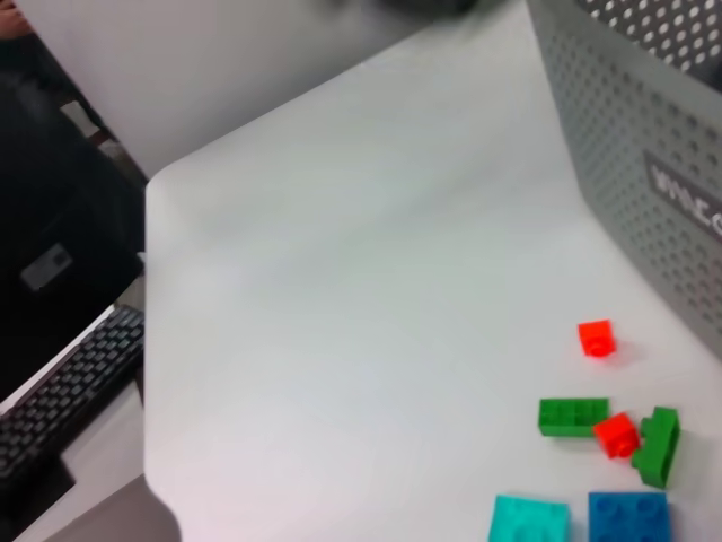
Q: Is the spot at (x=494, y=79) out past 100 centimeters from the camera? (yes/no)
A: no
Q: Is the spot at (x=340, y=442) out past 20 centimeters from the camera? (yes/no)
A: yes
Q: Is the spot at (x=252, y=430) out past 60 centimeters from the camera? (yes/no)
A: no
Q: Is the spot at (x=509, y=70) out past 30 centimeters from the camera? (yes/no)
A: yes
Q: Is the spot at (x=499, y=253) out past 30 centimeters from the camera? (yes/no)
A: yes
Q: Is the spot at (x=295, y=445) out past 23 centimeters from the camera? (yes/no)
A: yes
